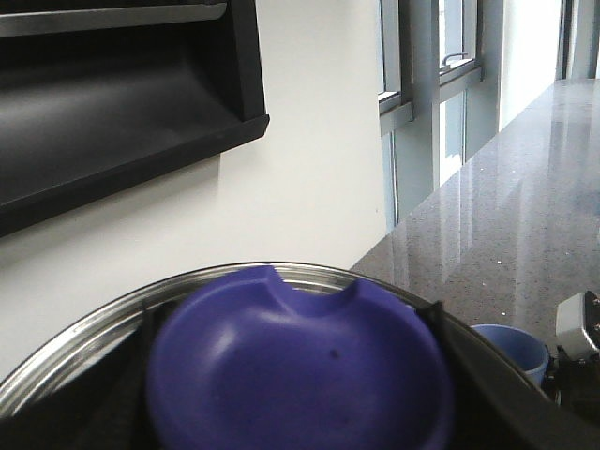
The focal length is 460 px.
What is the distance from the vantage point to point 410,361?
10.1cm

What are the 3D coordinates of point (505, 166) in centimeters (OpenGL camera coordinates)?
(52.4, 10.2, -118.8)

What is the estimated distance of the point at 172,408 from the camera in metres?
0.088

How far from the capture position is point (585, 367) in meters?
0.386

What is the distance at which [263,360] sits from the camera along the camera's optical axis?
102 millimetres

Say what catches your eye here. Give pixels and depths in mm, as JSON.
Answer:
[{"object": "blue-violet lid knob", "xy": [300, 310], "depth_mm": 111}, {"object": "steel-rimmed lid", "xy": [83, 337], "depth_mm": 157}, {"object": "black range hood", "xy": [112, 104], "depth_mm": 360}]

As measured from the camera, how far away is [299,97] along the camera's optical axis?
1.985 ft

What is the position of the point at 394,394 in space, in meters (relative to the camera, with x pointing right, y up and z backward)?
(0.020, -0.040, -0.098)

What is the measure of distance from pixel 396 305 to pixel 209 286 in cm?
4.5

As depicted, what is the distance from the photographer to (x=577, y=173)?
1.080 meters

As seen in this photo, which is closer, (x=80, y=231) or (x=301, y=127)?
(x=80, y=231)

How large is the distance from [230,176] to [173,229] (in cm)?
9.3

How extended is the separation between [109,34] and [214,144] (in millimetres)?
118

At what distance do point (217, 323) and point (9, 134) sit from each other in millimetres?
269

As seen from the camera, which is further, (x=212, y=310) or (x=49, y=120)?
(x=49, y=120)

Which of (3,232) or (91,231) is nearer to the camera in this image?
(3,232)

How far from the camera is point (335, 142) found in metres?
0.697

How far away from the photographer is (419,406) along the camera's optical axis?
3.74 inches
